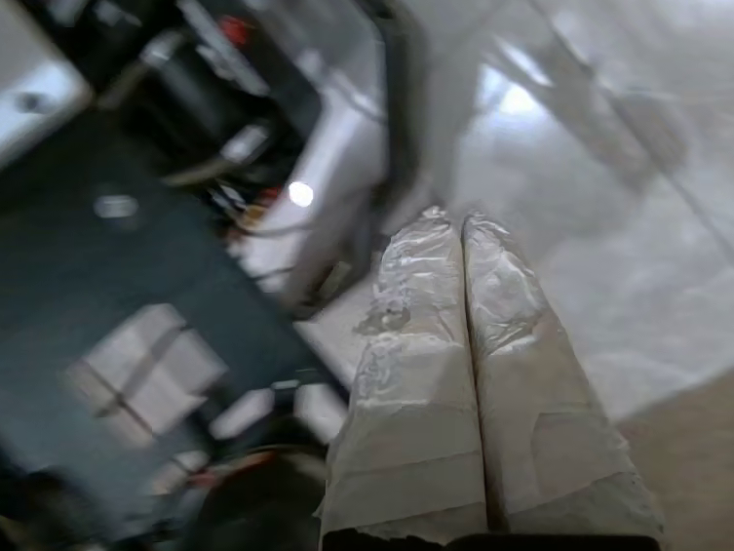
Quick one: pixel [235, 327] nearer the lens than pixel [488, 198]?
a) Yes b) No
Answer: a
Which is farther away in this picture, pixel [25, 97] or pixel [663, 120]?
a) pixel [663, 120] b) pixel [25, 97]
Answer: a
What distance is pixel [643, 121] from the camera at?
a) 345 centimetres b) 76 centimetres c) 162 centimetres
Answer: b
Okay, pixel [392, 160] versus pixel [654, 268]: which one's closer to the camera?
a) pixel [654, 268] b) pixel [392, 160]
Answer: b
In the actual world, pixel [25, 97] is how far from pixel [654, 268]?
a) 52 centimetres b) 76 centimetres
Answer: b
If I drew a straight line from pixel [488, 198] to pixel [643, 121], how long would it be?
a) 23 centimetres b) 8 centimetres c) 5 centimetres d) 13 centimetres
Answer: a
